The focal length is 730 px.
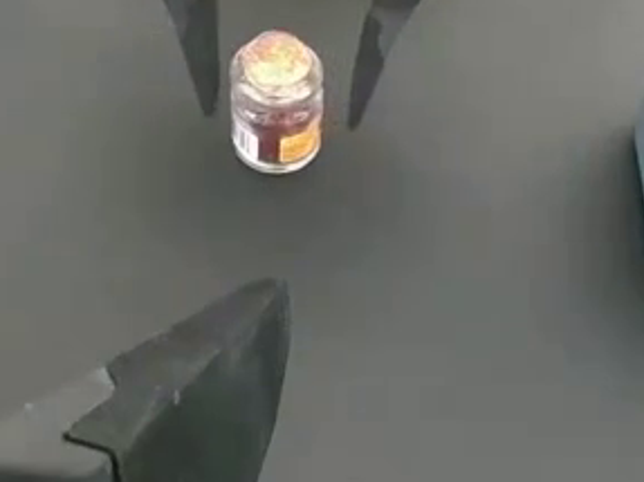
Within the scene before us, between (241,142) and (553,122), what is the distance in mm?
163

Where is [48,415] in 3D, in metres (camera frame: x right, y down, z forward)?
(-0.023, 0.015, 0.068)

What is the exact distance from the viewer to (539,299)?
0.317m

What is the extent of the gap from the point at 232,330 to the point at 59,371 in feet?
0.748

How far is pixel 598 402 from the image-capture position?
0.967ft

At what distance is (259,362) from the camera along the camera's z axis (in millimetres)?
92

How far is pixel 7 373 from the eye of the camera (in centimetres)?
29.2

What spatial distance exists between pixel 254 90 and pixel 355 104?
0.042 m

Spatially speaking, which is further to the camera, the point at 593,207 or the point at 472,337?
the point at 593,207

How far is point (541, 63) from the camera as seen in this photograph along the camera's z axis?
15.32 inches

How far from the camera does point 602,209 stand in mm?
343

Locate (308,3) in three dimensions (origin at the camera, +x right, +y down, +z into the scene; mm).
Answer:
(-7, -133, 401)

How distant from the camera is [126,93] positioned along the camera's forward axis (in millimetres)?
361

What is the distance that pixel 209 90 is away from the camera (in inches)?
12.17

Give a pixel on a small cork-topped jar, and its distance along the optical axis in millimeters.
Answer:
(272, 106), 305 millimeters

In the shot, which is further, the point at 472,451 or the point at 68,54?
the point at 68,54

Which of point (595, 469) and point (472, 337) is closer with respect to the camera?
point (595, 469)
